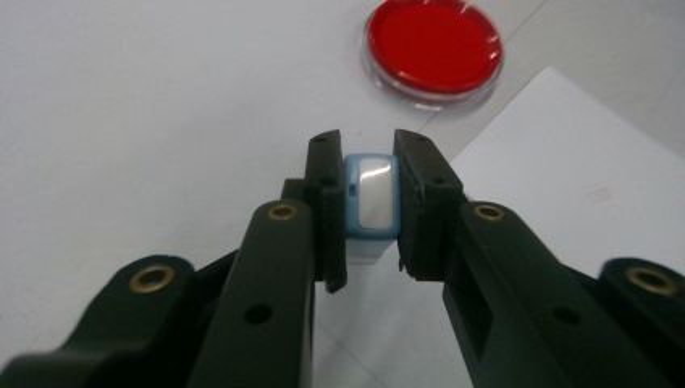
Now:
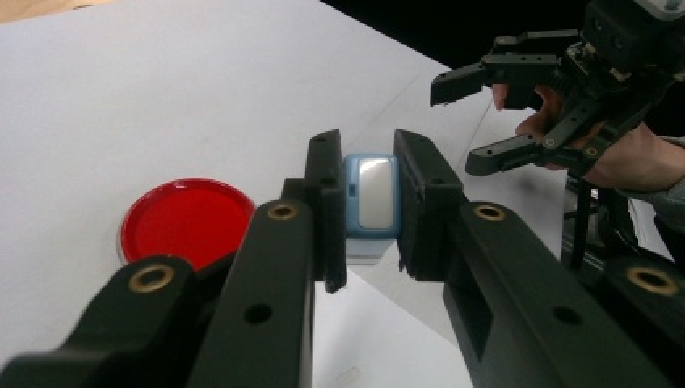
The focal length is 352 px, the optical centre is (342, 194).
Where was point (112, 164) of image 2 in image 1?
out of view
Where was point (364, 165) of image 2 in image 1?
moved
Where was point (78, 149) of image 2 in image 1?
out of view
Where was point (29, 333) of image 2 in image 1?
[307, 119]
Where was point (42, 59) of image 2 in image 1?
out of view
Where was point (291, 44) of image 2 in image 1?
out of view
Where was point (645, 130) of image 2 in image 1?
out of view
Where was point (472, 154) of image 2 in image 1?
out of view
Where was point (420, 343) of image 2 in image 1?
[679, 179]
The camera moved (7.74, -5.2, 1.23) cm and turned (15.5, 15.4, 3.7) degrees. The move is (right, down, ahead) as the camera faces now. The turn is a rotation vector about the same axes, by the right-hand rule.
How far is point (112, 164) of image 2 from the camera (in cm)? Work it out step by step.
Same point in image 1: out of view, so can't triangulate
Depth ≈ 23.3 cm
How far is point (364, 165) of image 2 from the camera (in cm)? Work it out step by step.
Same point in image 1: it moved, so can't triangulate
Depth ≈ 10.3 cm
